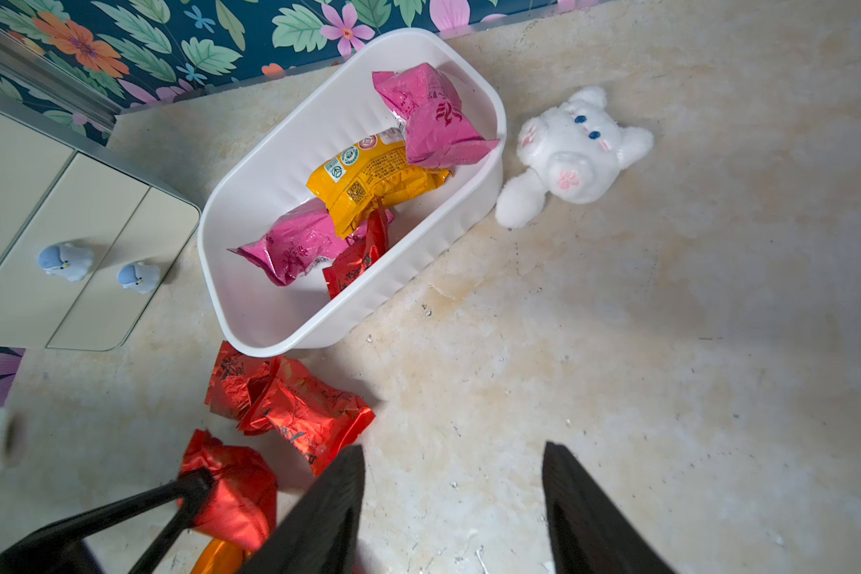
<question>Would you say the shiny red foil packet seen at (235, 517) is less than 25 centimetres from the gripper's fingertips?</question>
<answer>yes</answer>
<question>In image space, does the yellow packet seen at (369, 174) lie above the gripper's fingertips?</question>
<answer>yes</answer>
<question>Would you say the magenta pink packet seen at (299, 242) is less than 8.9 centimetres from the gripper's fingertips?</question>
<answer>no</answer>
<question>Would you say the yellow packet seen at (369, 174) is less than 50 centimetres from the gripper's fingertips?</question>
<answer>yes</answer>
